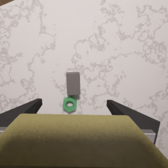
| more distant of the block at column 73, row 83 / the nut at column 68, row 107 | The nut. |
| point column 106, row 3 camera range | 23cm. |
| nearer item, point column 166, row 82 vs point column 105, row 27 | Point column 105, row 27. |
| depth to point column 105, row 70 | 26cm. |
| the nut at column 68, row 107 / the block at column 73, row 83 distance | 7cm. |
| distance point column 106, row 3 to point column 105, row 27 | 5cm. |
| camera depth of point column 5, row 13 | 21cm. |
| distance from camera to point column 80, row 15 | 23cm. |
